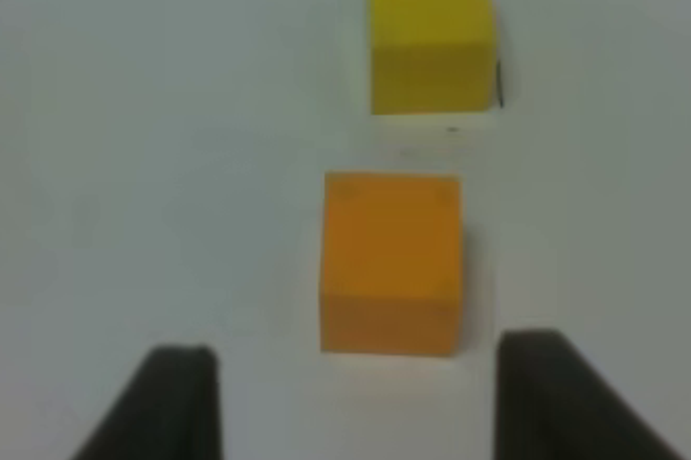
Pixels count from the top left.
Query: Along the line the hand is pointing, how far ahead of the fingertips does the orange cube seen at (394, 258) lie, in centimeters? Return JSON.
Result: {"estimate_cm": 21.6}
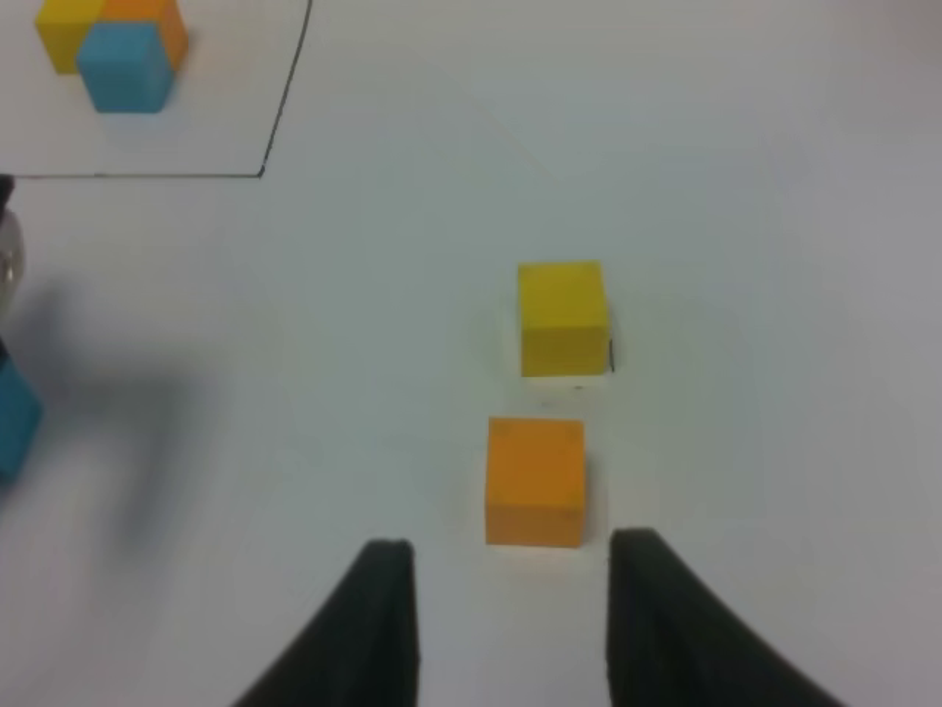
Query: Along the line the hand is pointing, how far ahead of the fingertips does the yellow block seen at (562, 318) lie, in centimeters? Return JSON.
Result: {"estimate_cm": 28.6}
